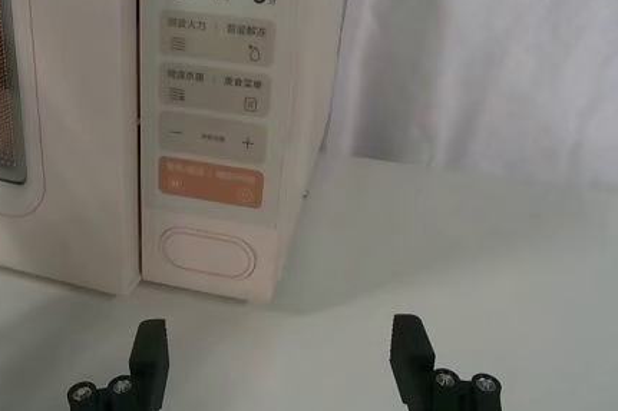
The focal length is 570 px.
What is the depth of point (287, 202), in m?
0.326
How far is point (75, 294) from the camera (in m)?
0.347
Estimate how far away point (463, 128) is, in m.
0.623
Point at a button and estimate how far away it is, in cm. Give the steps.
Pixel: (191, 249)
Edge pixels: (159, 243), (256, 263)
Span in the image = √((256 - 159)² + (263 - 243)²) = 99 px
Actual span ≈ 5.8 cm
Depth = focal length × actual span / span in the image = 570 × 5.8 / 99 = 33.4 cm
